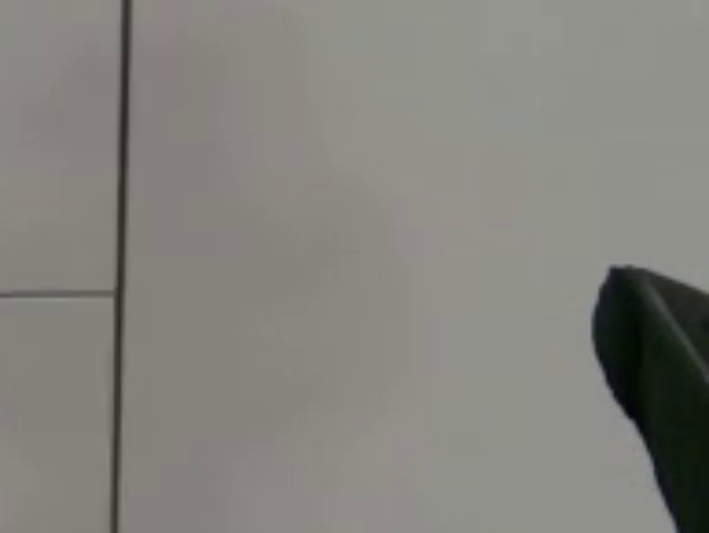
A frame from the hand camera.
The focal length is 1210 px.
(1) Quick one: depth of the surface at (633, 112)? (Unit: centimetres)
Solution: Roughly 35.1 cm
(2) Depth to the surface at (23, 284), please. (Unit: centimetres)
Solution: Roughly 33.2 cm
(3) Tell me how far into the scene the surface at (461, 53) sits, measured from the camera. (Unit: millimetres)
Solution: Roughly 324 mm
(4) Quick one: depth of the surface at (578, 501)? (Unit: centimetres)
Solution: Roughly 46.0 cm
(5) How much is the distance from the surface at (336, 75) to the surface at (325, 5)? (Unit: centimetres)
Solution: Roughly 2.0 cm
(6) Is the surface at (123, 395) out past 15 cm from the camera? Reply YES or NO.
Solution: YES
